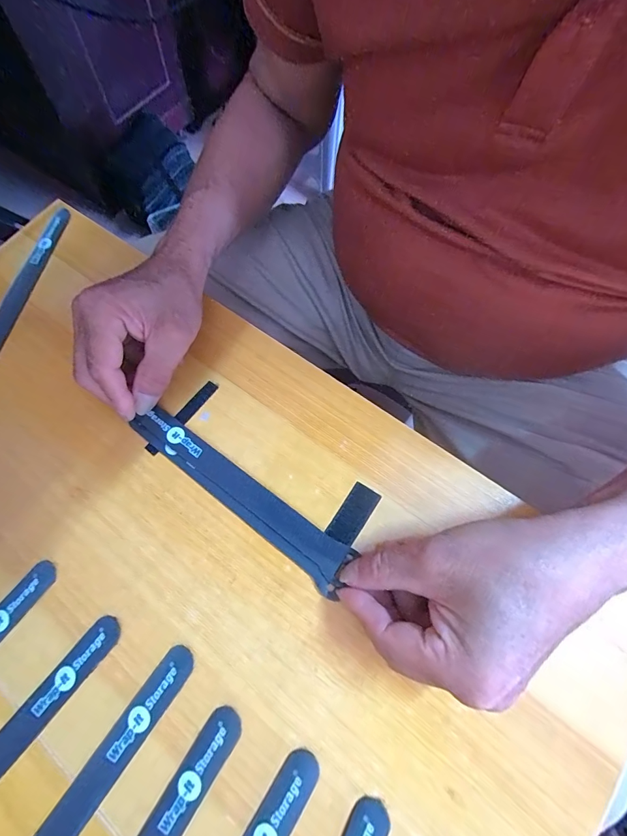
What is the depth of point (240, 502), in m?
0.268
